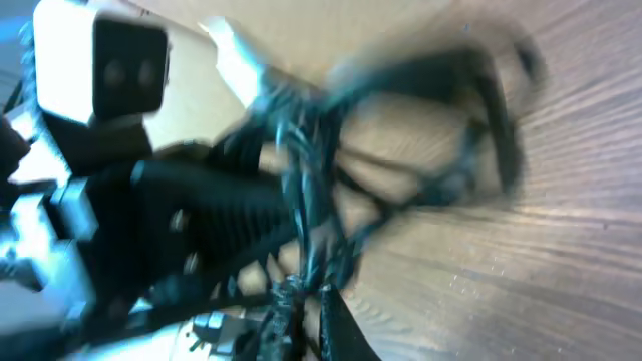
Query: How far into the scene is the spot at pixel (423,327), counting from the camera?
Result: 15.9 in.
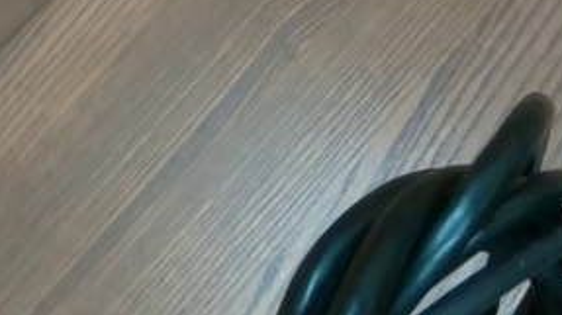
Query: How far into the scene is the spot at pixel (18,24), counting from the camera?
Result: 18.4 in.
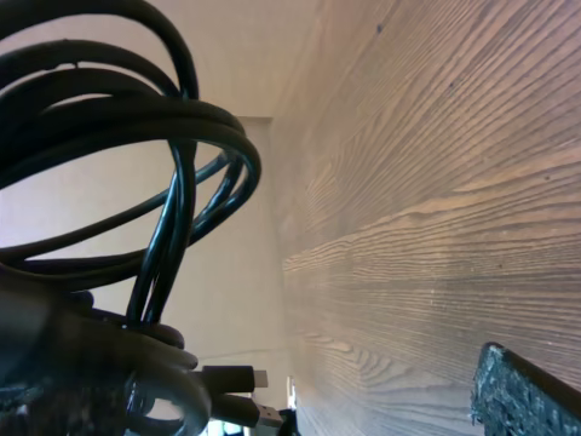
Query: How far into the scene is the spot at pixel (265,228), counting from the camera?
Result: 42.5 in.
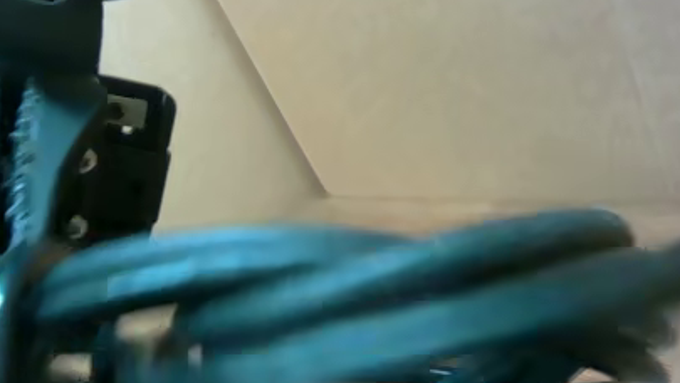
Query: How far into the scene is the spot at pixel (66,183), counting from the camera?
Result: 5.0 in.
